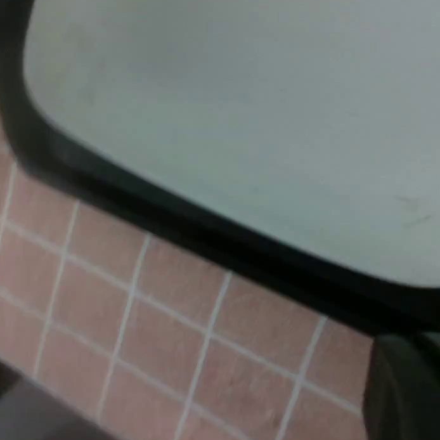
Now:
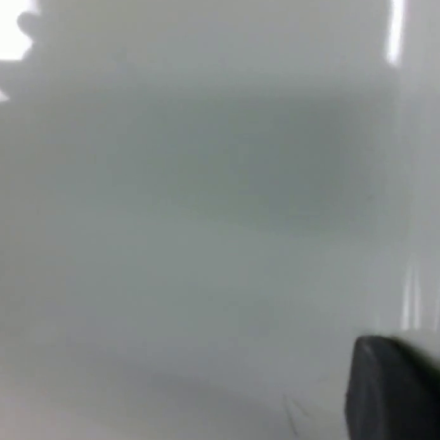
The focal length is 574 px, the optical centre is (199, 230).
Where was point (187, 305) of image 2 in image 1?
[396, 115]
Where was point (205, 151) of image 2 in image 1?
out of view
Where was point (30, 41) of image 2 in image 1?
out of view
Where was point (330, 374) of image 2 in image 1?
out of view
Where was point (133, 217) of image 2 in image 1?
[381, 50]
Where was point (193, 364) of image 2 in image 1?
[383, 157]
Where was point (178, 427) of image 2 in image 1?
[349, 204]
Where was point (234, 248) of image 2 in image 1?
out of view
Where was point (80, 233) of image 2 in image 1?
[333, 56]
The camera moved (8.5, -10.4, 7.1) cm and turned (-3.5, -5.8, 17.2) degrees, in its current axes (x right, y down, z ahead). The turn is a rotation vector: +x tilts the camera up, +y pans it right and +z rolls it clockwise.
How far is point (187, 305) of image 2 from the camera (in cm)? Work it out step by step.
In image 1: (396, 115)
Lens distortion: small
Corrected for the turn = (396, 115) rotated by (3.5, 5.8, -17.2) degrees = (415, 8)
Parallax in y = 8 - 305 = -297 px
Pixels from centre = 8 - 230 = -222 px
Depth = (focal length · move down - pixels from centre · move ahead) / parallax = (574 · (-10.4) - (-222) · 7.1) / (-297) = (-5969.6 - (-1576.2)) / (-297) = -4393.4 / (-297) = 14.8 cm
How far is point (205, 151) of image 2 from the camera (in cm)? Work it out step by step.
In image 1: out of view, so can't triangulate
Depth by eye ≈ 13.0 cm
